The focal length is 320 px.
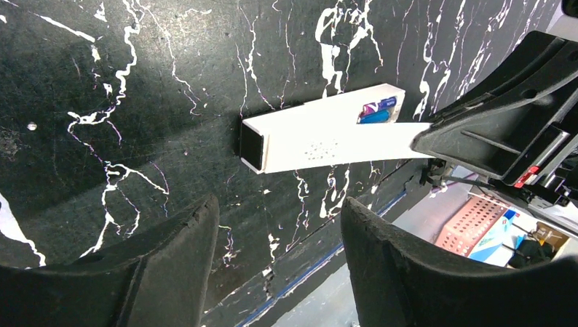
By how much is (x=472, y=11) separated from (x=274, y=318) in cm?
40.2

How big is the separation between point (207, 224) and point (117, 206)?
6.7 cm

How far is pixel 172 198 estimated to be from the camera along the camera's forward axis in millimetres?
184

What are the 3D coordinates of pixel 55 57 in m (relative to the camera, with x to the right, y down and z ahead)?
(-0.087, -0.040, 0.115)

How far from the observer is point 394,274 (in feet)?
0.257

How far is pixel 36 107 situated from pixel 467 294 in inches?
5.89

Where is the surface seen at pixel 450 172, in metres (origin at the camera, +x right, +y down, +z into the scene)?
(0.259, 0.015, 0.508)

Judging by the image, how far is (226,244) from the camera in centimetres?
24.1

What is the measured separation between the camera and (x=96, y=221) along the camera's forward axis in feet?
0.521

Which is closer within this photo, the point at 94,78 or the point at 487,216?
the point at 94,78

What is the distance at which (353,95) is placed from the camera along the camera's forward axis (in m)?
0.239

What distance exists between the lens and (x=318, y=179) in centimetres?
28.3

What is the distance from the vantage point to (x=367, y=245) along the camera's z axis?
0.102m

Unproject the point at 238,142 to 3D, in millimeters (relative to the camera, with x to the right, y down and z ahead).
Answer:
(-32, -13, 198)

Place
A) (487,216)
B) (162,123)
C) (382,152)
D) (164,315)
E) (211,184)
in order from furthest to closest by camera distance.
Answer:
(487,216) > (382,152) > (211,184) > (162,123) > (164,315)

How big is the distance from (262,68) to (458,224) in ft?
2.558

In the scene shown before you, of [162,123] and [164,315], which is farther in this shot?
[162,123]

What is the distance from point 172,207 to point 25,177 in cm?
7.5

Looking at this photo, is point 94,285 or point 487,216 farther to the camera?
point 487,216

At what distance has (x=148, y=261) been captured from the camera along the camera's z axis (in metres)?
0.073

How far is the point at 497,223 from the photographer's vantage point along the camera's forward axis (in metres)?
0.788

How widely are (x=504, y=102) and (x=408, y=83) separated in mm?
103

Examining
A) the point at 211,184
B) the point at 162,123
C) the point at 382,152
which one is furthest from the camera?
the point at 382,152
